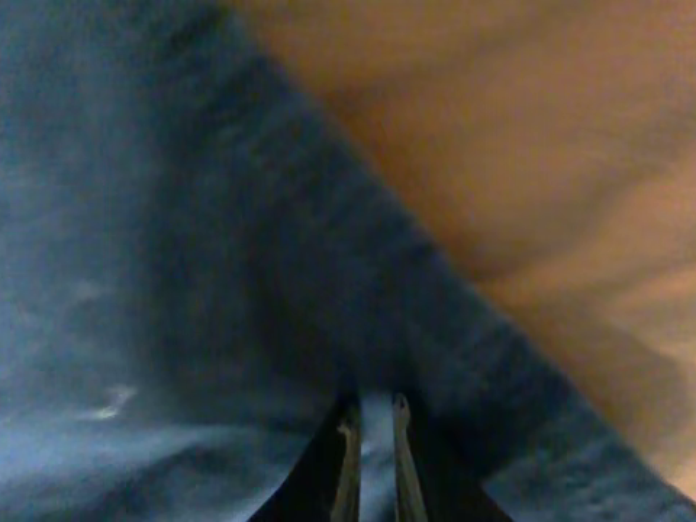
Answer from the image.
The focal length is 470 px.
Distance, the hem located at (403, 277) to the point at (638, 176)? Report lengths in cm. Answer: 4.6cm
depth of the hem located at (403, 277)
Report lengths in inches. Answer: 3.3in
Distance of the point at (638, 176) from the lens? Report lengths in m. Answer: 0.081m
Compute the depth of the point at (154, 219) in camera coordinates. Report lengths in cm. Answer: 8.5cm
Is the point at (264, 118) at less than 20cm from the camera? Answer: yes
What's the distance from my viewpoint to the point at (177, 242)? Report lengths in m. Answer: 0.086m
